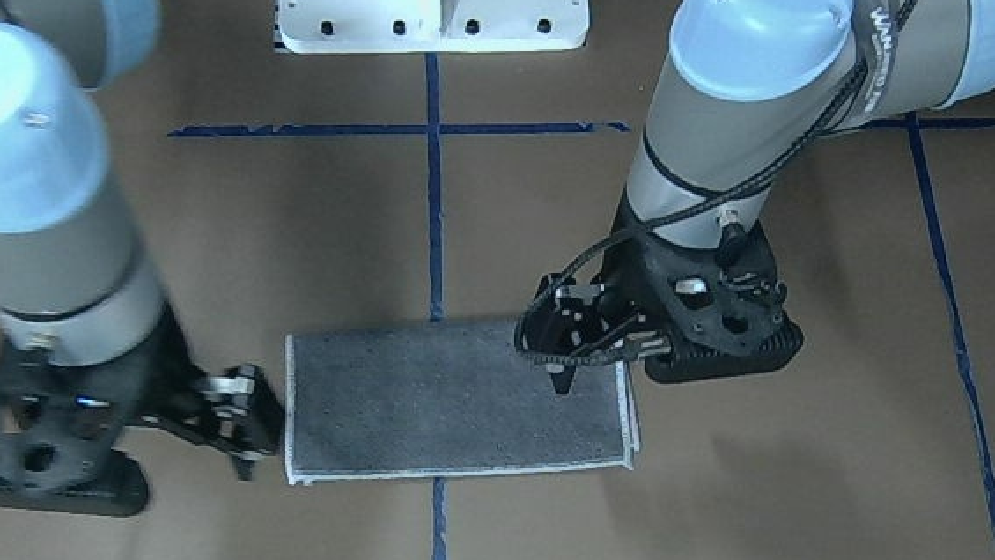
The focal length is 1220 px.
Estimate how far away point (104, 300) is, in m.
0.546
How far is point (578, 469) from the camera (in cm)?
87.7
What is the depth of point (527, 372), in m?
0.893
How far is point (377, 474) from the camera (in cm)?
86.6
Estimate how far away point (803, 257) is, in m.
0.964
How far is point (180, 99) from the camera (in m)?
0.999
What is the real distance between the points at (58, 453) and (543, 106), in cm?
58.1
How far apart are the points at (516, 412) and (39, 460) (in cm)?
39.2
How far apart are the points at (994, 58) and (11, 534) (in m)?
0.684
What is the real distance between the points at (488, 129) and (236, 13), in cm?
24.2
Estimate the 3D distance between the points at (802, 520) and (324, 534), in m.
0.339
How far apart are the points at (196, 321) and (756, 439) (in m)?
0.427
